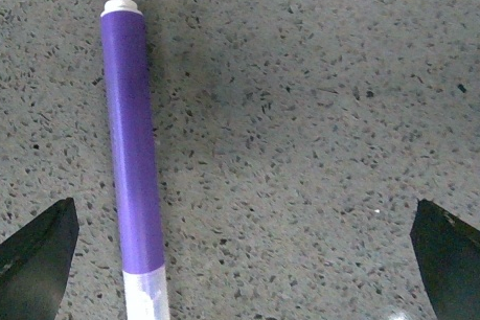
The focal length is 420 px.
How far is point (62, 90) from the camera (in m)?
0.162
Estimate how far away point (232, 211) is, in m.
0.162
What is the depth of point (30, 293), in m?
0.078
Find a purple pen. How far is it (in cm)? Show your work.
Position in the image: (123, 27)
Opposite edges: (115, 187), (157, 184)
Apparent span = √((157 - 115)² + (187 - 184)²) = 42 px
Actual span ≈ 1.5 cm
Depth = focal length · actual span / apparent span = 420 · 1.5 / 42 = 15.0 cm
